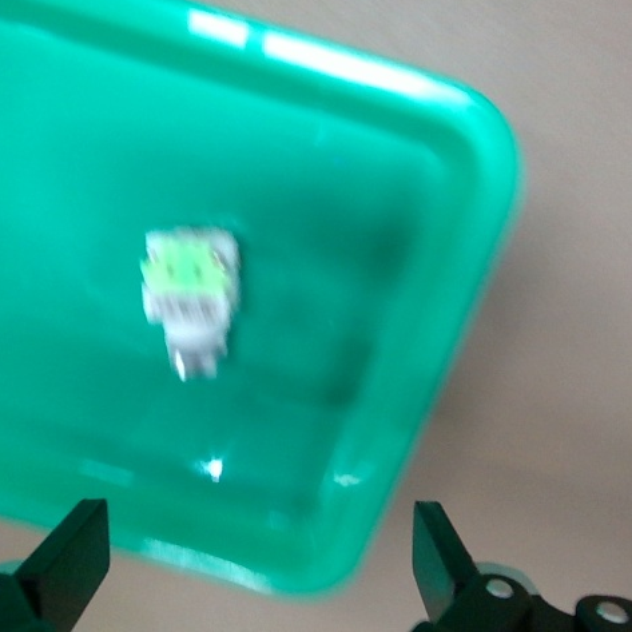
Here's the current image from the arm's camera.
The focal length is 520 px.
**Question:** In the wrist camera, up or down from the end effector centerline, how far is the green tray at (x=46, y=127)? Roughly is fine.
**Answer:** You need 142 millimeters up.

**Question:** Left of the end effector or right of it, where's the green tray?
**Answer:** left

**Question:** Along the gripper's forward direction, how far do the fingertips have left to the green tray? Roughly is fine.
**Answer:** That'd be 82 millimeters.

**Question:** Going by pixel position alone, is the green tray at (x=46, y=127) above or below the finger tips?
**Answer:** The green tray at (x=46, y=127) appears above the finger tips in the photo.

